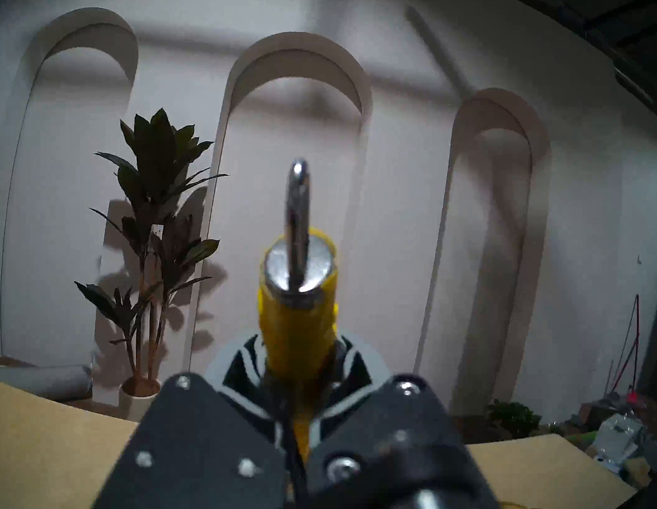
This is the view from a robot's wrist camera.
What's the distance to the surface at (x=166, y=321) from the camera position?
58.4 in
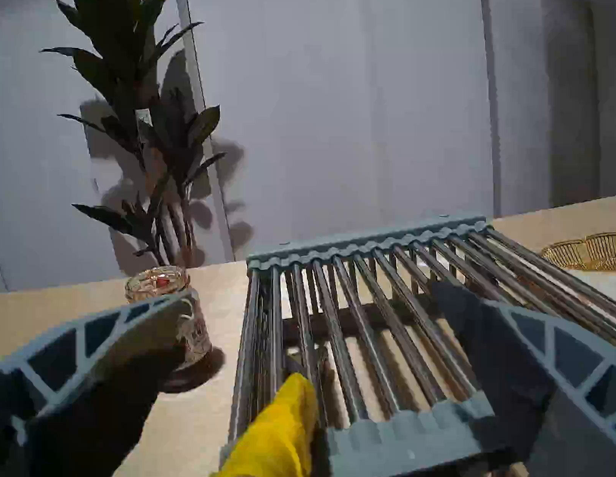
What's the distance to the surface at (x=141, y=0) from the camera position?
46.5 in
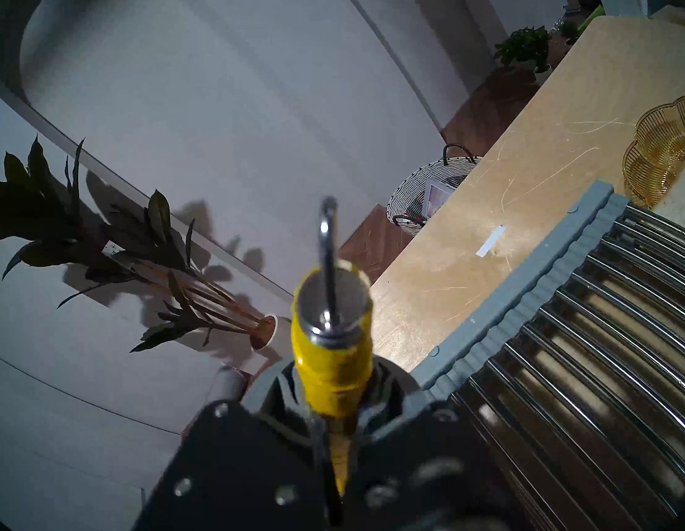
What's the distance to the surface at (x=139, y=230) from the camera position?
45.5 in
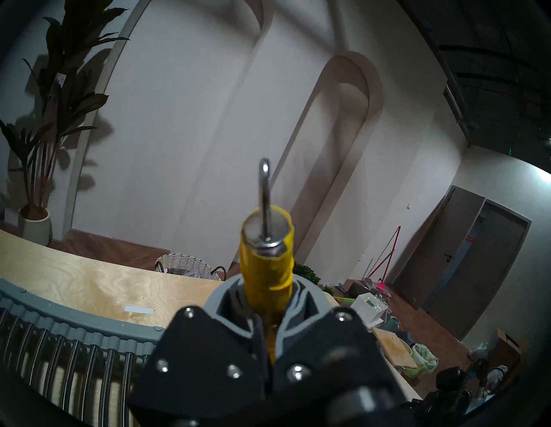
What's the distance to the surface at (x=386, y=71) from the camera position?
67.5 in
